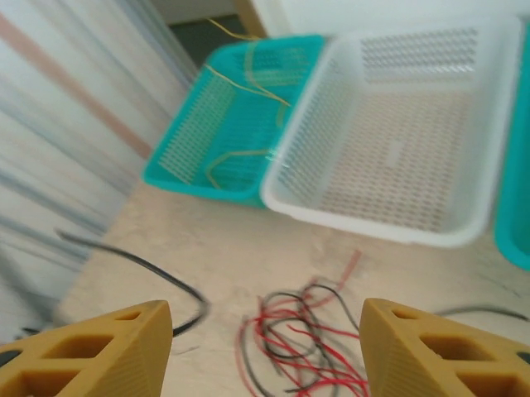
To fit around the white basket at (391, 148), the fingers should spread 10.7 inches.
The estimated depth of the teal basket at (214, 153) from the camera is 27.2 inches.
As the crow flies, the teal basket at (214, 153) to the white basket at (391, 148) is 14.0 inches.
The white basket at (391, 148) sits 20.2 inches from the camera.
